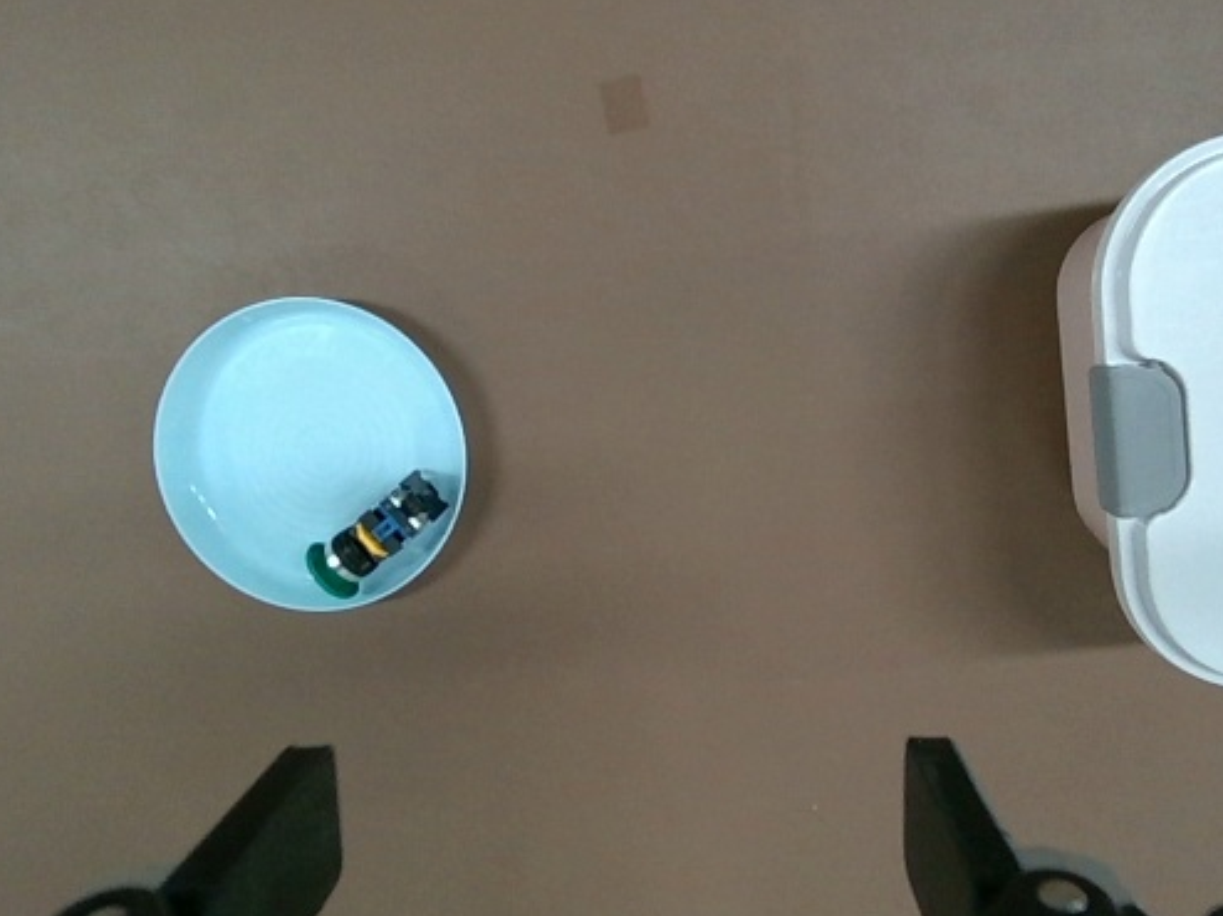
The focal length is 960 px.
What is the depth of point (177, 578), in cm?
58.9
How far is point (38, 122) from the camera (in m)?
0.556
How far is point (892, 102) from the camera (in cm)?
53.2
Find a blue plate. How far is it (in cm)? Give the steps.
Location: (303, 404)
Edges: (310, 298), (310, 610)
Apparent size = 610 - 298 = 312 px
Real size: about 18.5 cm
Distance from the camera = focal length * real size / apparent size = 960 * 18.5 / 312 = 56.9 cm
